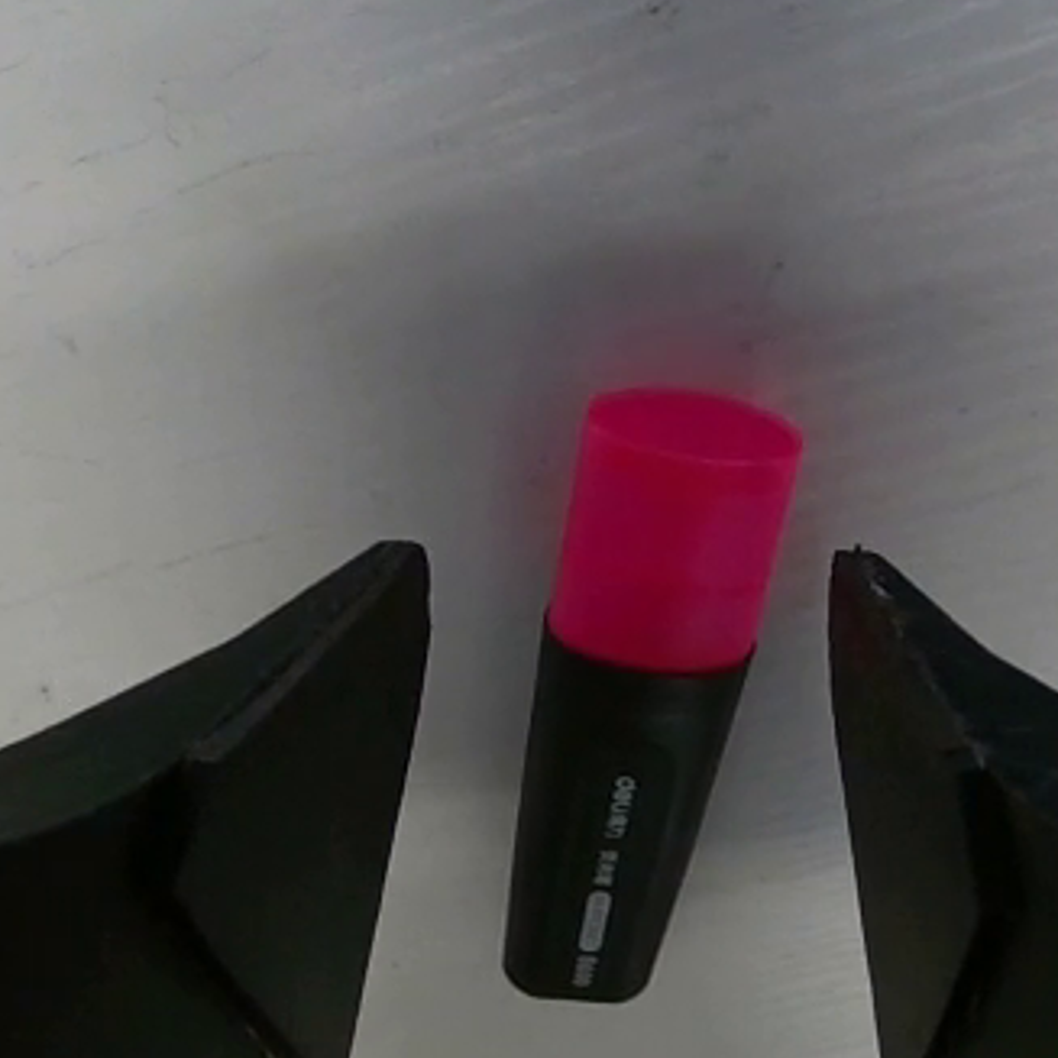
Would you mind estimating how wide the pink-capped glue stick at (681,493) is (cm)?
approximately 2.7 centimeters
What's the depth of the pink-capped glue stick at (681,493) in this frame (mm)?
approximately 148 millimeters
